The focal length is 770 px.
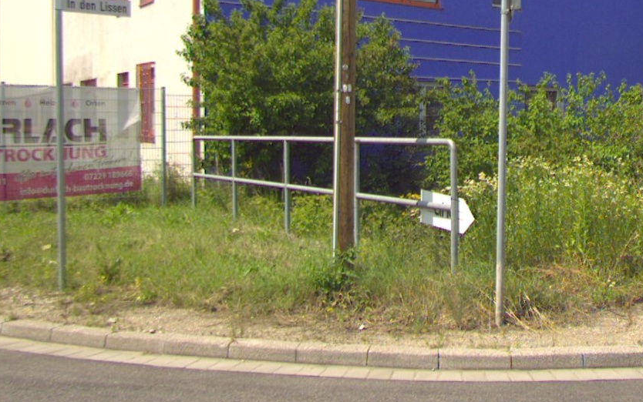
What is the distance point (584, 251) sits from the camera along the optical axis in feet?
24.5

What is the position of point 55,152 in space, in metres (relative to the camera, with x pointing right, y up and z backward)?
(-4.22, 0.79, -13.05)

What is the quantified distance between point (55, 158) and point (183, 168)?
83.6 inches

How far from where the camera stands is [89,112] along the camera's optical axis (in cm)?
1325

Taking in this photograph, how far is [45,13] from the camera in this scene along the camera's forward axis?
30431 mm

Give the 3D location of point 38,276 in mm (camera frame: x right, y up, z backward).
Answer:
(-2583, -649, -7637)

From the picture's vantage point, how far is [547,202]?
802cm

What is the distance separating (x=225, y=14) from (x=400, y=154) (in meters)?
4.54

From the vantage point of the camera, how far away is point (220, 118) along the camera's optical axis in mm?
14156

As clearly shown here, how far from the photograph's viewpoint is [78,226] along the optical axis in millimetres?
10120

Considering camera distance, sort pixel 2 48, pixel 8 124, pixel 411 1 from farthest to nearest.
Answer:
pixel 2 48
pixel 411 1
pixel 8 124

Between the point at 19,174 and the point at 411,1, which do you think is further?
the point at 411,1

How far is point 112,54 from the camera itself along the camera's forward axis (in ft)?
71.4

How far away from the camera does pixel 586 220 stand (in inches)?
284

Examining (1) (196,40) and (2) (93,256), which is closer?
(2) (93,256)

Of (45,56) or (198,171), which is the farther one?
(45,56)

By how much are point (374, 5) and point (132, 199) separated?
7.30 metres

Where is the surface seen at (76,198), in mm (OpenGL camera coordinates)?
(-4004, 74, -13497)

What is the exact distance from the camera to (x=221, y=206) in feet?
40.6

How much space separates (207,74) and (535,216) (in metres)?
8.42

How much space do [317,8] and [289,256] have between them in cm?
775

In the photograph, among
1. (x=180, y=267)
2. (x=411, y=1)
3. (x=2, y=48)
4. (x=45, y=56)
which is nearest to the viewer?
(x=180, y=267)

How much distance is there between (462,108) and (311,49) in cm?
347
